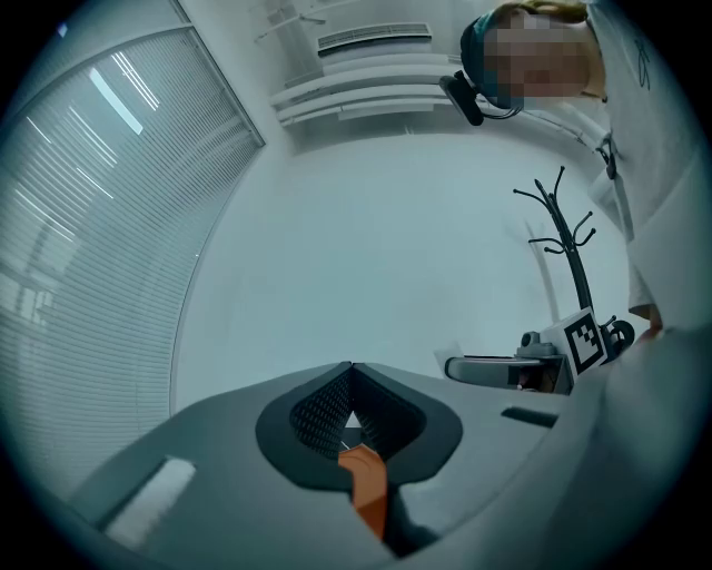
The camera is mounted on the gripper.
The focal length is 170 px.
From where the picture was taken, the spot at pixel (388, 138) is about 118 cm away.
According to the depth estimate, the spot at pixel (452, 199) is 81 cm from the camera.
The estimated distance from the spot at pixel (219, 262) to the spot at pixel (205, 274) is 11 cm.
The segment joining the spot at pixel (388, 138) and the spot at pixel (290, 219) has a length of 111 cm.
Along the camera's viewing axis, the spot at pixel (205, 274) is 69 cm out.
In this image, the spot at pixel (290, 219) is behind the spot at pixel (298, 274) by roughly 17 cm.
